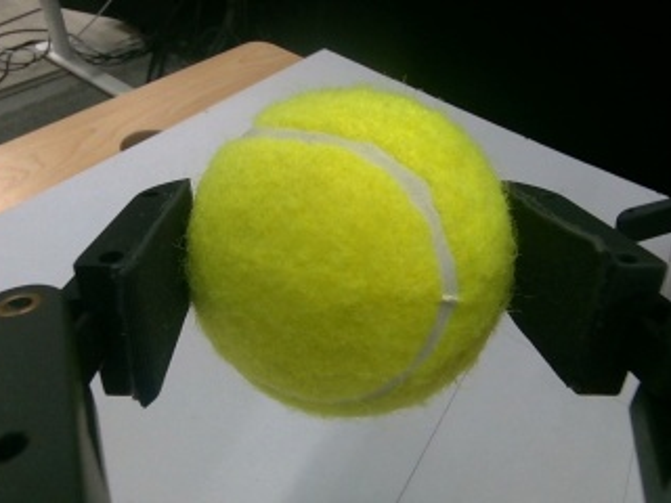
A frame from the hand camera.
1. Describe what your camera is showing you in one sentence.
My gripper's two dark fingers are on either side of a fuzzy yellow tennis ball, above a white surface on a wooden table.
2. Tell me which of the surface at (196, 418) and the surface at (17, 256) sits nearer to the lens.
surface at (196, 418)
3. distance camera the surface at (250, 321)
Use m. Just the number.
0.088
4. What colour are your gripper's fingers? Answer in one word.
Black
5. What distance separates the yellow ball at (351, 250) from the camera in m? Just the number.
0.080
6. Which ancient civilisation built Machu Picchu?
The Inca
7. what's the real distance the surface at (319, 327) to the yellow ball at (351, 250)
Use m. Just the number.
0.016
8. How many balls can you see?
Just one
